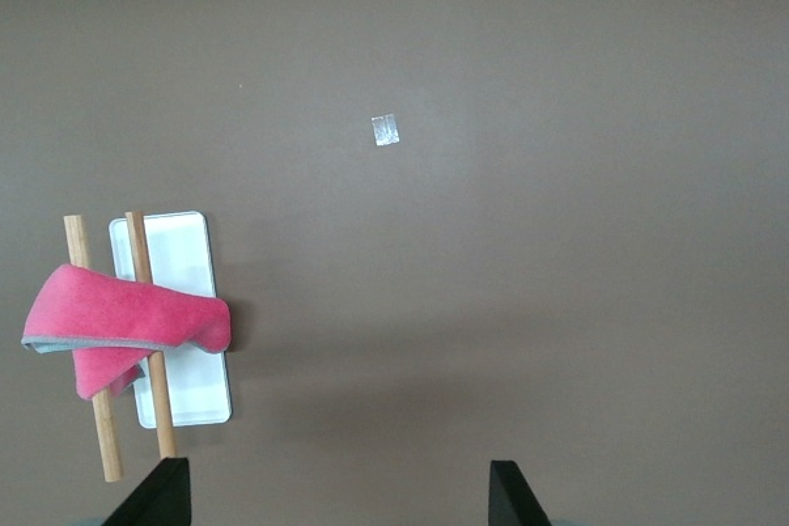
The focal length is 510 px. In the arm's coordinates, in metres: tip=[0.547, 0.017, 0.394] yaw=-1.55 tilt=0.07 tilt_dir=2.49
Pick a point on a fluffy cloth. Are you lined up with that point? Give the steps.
Fluffy cloth: pixel (104, 318)
Where the gripper would land: (380, 283)
Offset right in the image ~ -0.231 m
Offset up in the image ~ -0.004 m
Image right, in the arm's axes = (cos(yaw), sin(yaw)) = (cos(-1.55), sin(-1.55)) = (0.021, -1.000)
Image up, in the arm's axes = (-sin(yaw), cos(yaw)) = (1.000, 0.021)
Move = offset right * image right + offset up * image up = -0.231 * (0.021, -1.000) + (-0.004) * (1.000, 0.021) = (-0.009, 0.231) m
Goal = tip + move = (0.547, 0.017) + (-0.009, 0.231) = (0.538, 0.248) m
Length of the move = sqrt((-0.009)**2 + 0.231**2) = 0.231 m
Lined up (within 0.02 m)? 0.231 >= 0.02, so no
